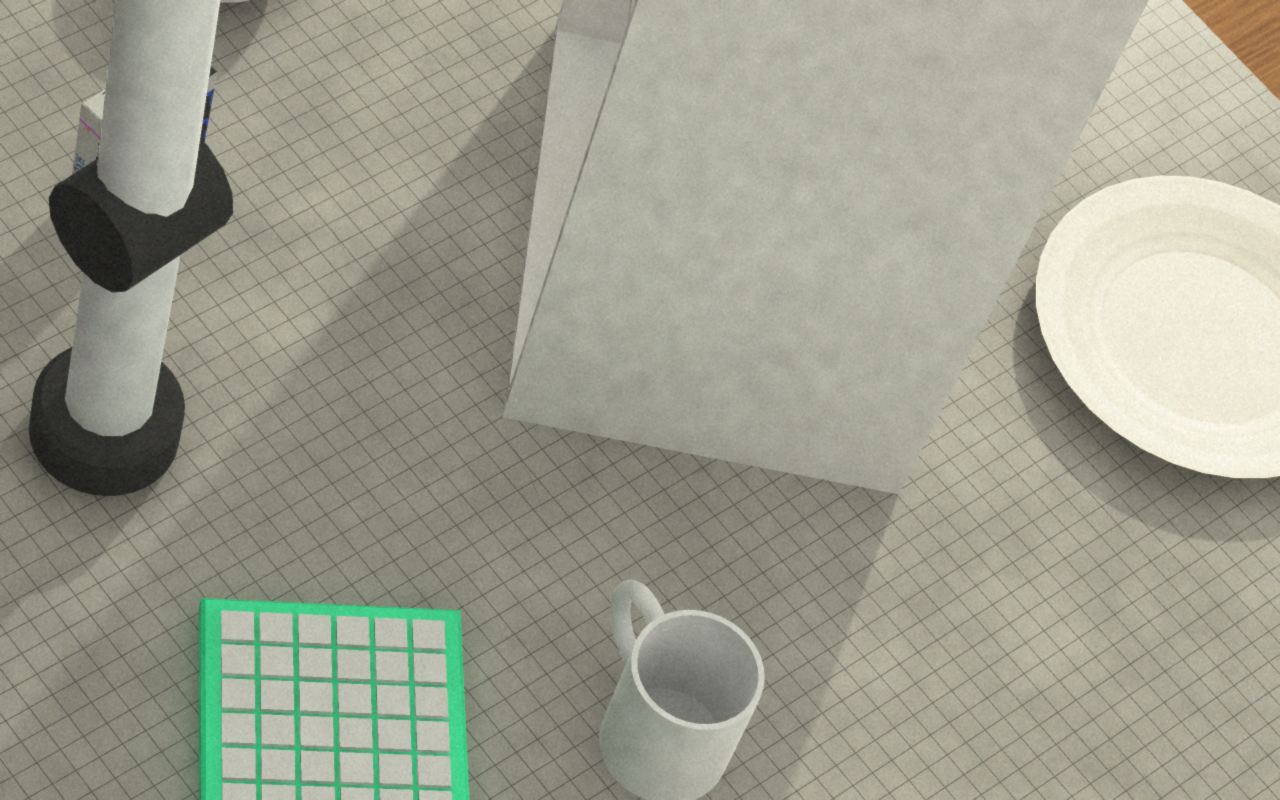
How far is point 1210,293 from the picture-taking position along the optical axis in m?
2.05

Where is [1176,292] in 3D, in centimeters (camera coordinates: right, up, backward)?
(30.2, 6.0, -204.3)

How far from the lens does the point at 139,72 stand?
1.58m

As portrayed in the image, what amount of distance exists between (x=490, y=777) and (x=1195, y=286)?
1.738 ft

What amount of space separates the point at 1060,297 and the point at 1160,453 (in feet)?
0.36

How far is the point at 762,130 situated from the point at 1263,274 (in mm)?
476

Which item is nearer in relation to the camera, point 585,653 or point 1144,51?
point 585,653

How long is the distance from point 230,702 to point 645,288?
28.8 cm

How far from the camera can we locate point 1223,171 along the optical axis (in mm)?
2105

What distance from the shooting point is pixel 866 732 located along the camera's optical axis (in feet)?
6.05

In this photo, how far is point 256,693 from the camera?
69.63 inches

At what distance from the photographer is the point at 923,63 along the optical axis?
1643mm

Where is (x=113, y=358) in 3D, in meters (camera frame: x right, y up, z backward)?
(-0.254, 0.020, -1.750)

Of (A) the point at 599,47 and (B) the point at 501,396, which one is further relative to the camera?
(A) the point at 599,47

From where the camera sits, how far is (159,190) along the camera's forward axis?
5.390 ft

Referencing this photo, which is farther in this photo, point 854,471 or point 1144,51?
point 1144,51

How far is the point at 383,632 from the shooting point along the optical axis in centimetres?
179.9
